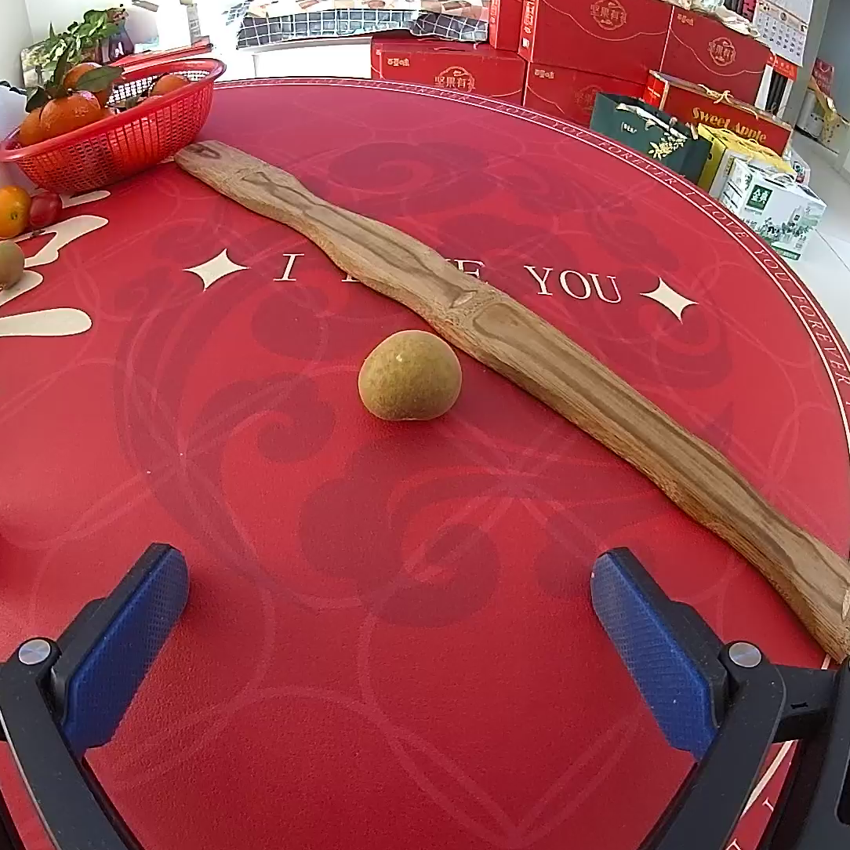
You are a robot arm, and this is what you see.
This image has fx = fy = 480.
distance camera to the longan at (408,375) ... 0.123 m
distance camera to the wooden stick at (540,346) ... 0.145 m
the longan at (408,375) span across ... 0.028 m
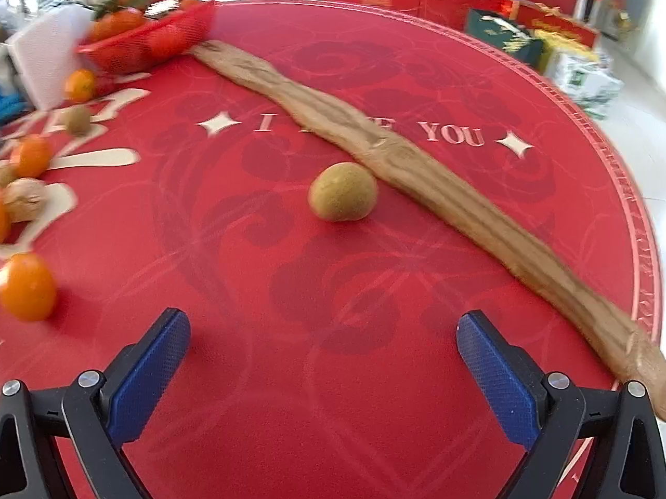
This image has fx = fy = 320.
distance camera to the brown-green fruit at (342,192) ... 0.125 m
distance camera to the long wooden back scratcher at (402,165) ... 0.151 m
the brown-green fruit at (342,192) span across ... 0.028 m
